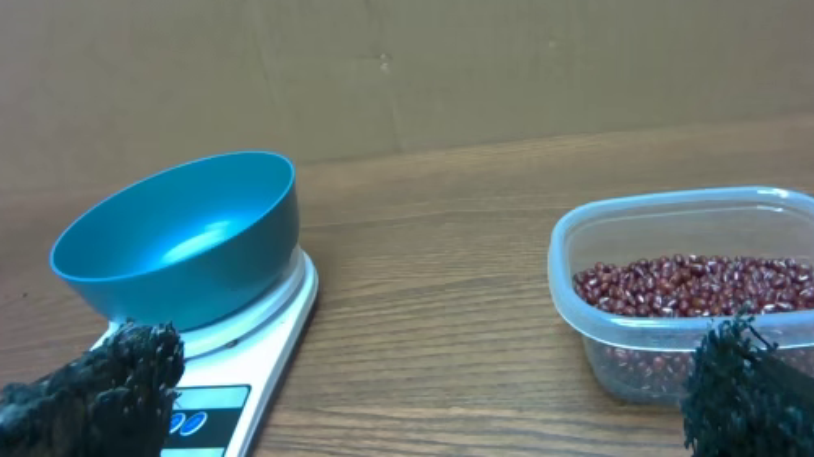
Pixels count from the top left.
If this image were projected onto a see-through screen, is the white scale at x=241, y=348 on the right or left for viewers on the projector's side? left
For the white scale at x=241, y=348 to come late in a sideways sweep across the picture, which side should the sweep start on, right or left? right
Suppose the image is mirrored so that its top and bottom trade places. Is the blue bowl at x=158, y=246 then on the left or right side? left
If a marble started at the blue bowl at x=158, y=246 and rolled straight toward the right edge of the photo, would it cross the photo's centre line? yes
